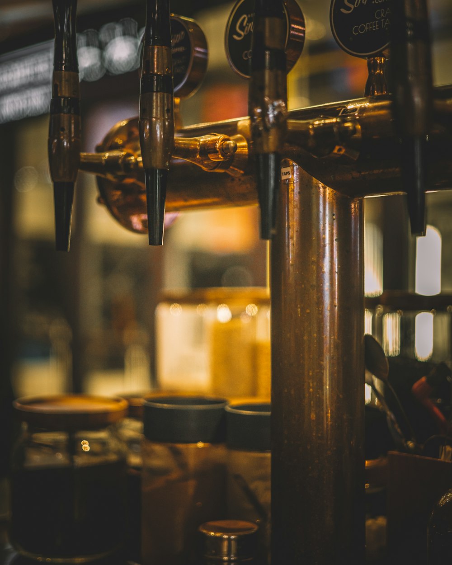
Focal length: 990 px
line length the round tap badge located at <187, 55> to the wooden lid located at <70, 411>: 371mm
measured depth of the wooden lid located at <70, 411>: 993mm
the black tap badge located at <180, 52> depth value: 970mm
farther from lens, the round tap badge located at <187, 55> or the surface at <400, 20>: The round tap badge located at <187, 55>
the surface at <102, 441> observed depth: 1042mm
